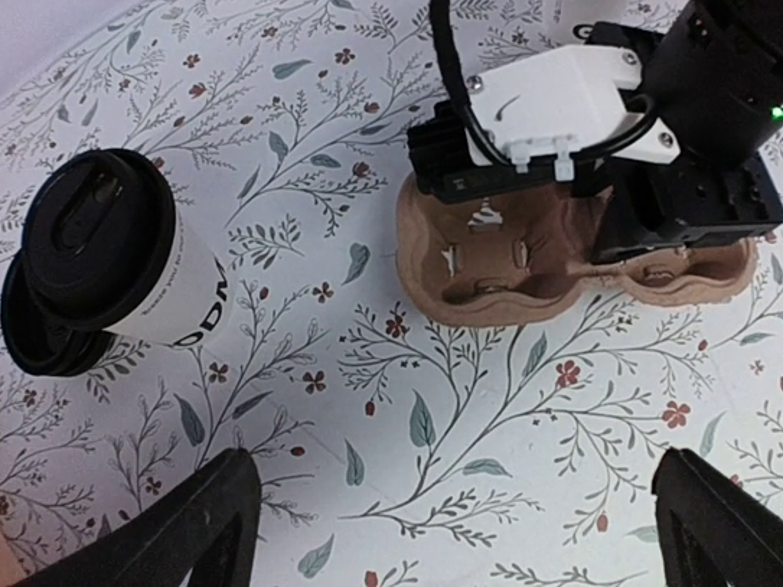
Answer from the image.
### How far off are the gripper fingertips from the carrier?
About 18 cm

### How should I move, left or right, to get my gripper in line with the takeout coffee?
Left

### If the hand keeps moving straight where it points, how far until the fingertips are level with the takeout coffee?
About 9 cm

